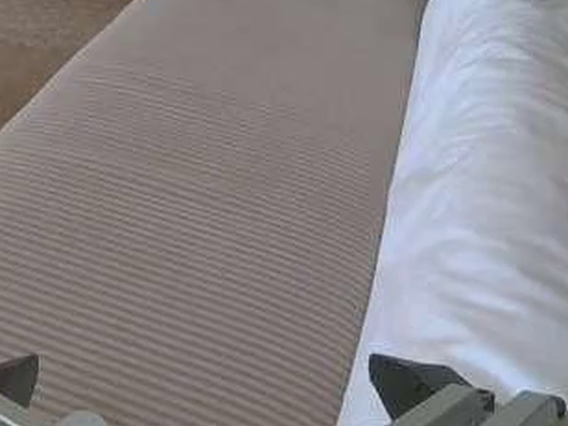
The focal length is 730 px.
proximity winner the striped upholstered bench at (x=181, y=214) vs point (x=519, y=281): Point (x=519, y=281).
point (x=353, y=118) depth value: 94.6 cm.
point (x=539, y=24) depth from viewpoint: 83.7 cm.
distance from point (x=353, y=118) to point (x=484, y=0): 21.2 cm.
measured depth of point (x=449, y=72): 86.6 cm.
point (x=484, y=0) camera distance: 93.8 cm.
